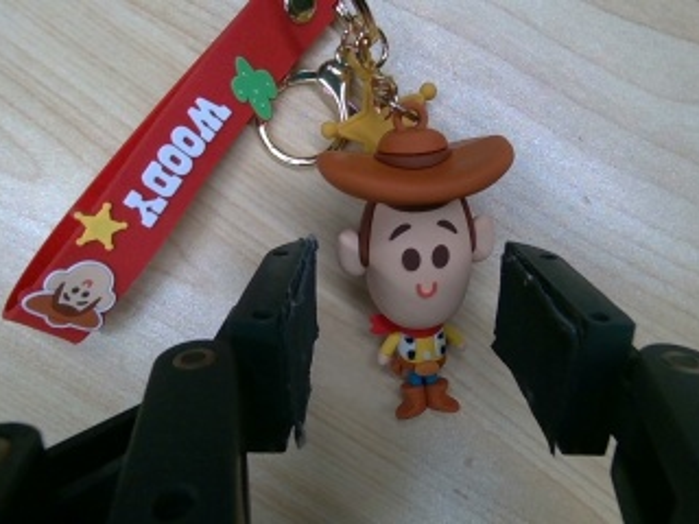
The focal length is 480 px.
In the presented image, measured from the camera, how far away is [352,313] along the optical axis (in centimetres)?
12.5

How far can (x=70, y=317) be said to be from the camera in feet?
0.354

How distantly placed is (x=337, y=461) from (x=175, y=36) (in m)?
0.117

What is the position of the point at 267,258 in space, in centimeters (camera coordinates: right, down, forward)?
(-1.5, -0.1, 9.1)

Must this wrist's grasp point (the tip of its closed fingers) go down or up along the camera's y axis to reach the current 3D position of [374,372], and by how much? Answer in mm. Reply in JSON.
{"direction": "down", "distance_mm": 23}

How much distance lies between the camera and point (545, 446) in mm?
127

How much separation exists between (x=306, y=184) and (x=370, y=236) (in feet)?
0.100

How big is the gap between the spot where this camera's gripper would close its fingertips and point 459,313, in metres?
0.022

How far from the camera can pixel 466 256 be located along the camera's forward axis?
89 mm

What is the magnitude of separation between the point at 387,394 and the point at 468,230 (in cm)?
5.7

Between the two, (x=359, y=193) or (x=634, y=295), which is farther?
(x=634, y=295)

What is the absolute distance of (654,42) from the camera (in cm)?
12.3

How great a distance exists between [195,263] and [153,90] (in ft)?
0.146

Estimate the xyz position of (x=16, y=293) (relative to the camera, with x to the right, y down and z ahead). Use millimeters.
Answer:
(-74, 7, 108)

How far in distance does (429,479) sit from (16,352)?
0.367 ft

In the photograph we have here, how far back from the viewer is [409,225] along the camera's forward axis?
0.092m

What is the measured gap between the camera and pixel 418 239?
0.096 meters

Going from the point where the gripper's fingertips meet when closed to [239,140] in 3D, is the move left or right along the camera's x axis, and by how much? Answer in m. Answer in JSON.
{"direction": "left", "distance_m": 0.041}

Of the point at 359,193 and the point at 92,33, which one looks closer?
the point at 359,193

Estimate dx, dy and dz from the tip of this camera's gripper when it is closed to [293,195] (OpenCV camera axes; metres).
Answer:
(-0.028, -0.024, 0.011)

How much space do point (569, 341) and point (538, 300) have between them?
0.034 ft

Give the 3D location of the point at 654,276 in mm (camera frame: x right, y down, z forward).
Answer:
(83, 4, 126)

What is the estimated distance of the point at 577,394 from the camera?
0.227 feet

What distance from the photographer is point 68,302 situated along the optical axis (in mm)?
106
